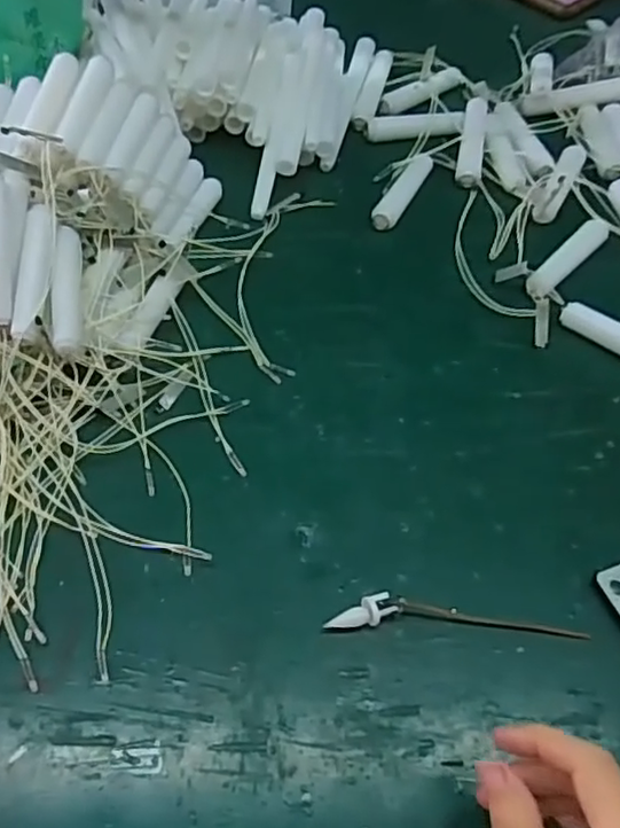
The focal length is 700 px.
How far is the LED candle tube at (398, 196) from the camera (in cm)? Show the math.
Edge pixels: (429, 156), (375, 229)
Real size ~ 7.2 cm
Size in the image = sqrt((429 - 375)**2 + (229 - 156)**2) = 91 px
Distance from the camera = focal length * real size / size in the image = 700 * 7.2 / 91 = 55.4 cm
